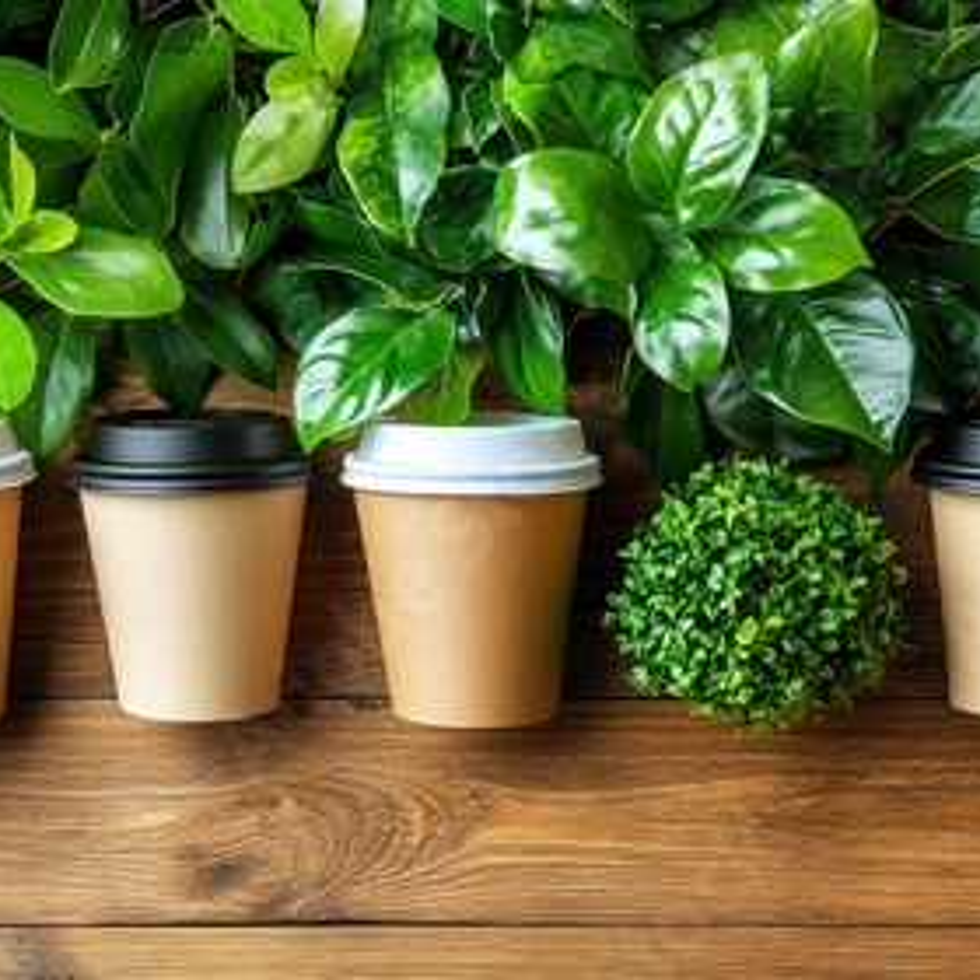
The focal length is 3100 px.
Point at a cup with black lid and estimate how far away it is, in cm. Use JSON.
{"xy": [194, 554], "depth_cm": 105.8}
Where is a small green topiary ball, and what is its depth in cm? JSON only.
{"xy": [757, 596], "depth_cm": 102.7}
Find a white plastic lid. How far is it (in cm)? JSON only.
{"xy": [474, 456], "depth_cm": 104.8}
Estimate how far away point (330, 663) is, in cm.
113.0
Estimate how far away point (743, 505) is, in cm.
103.7
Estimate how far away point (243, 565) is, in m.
1.064
